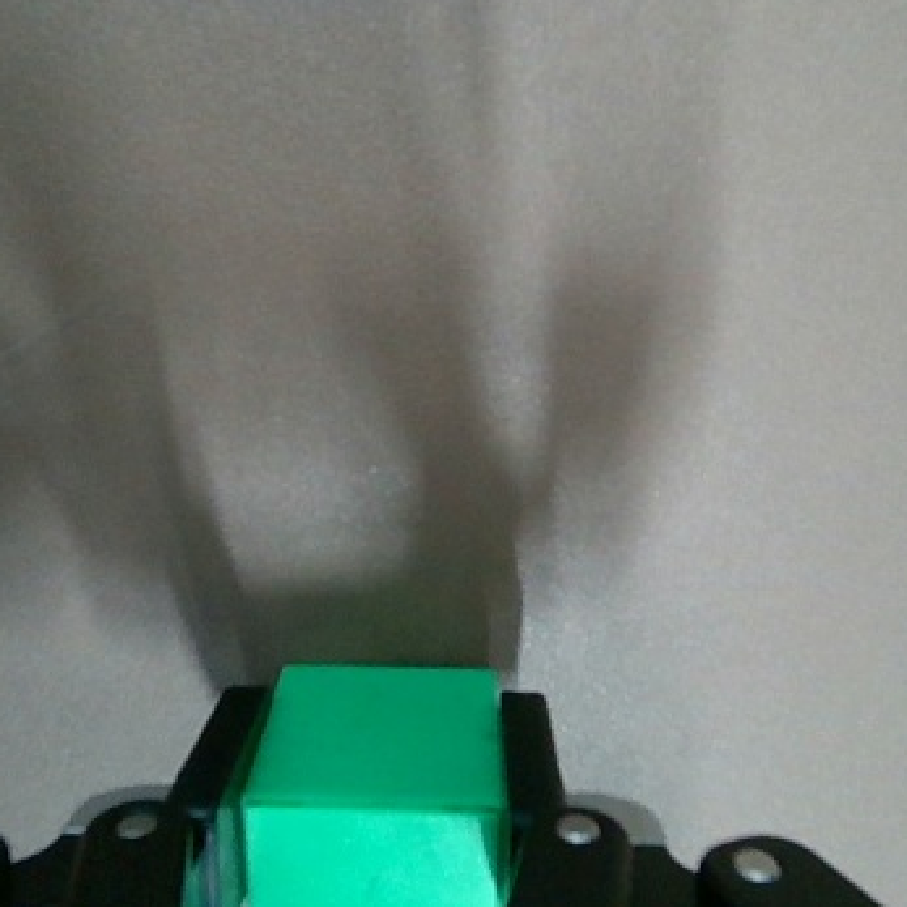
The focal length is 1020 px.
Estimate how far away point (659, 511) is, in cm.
15.9
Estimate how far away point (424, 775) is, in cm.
13.1
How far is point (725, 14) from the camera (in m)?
0.133
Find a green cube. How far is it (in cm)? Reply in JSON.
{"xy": [377, 793], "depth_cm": 12.6}
